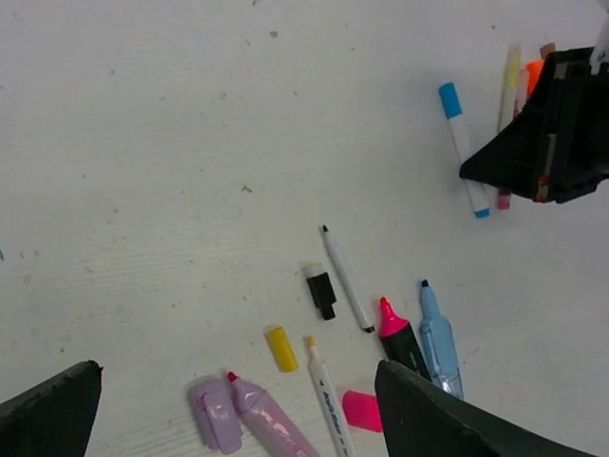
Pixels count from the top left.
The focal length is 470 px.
- Am I, at my fingertips, closer than 15 centimeters to the thin black-tipped pen seen at <346, 281>?
- no
- For alignment with the loose yellow cap seen at <281, 347>, is a rightward move of the end effector required?
- yes
- Given the gripper's current pointing direction, how far ahead of the fingertips is the pale blue highlighter seen at <436, 346>? (in cm) Tell me briefly.
- 13.0 centimeters in the pointing direction.
- Relative to my gripper, is the uncapped lilac highlighter seen at <286, 436> on the left or the right? Tell me briefly.
- That's right.
- If the gripper moves 4.8 centimeters in the direction it points, is it still short of the thin white marker seen at <331, 406>, or not?
- yes
- What's the sideways correction so the jaws line up with the thin white marker seen at <331, 406>? (in cm) Tell me briefly.
- I'd say 5.3 centimeters to the right.
